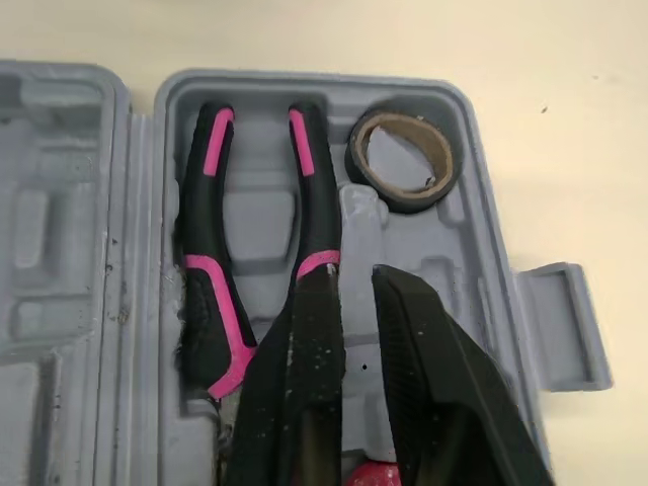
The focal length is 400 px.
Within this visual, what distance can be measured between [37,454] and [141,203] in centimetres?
7.4

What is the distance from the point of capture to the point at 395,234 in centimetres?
14.9

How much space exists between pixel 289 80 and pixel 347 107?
0.081 feet

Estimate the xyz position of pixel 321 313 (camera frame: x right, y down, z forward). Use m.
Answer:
(0.000, 0.012, 0.071)

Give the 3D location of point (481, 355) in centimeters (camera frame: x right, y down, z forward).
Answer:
(2.6, 1.8, 6.5)

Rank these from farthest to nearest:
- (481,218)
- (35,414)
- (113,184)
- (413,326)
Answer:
(481,218) → (113,184) → (35,414) → (413,326)

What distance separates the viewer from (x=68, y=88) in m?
0.13

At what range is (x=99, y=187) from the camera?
0.12 meters

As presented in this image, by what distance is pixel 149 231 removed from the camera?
0.412ft

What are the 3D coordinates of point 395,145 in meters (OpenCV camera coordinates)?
(0.029, -0.041, 0.159)

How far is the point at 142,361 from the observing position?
11.5cm

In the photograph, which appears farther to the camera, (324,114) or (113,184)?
(324,114)

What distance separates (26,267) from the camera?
0.12 metres

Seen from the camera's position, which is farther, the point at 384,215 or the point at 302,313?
the point at 384,215

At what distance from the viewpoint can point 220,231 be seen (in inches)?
5.20

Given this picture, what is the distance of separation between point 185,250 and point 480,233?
4.12 inches

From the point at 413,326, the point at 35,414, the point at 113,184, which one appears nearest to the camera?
the point at 413,326

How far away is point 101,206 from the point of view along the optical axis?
0.12 m

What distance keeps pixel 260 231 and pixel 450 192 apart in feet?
0.25

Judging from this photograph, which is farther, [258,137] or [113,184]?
[258,137]

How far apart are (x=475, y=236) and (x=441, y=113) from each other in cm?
5.4

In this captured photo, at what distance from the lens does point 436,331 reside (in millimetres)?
67

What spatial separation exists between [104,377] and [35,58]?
4.93 inches
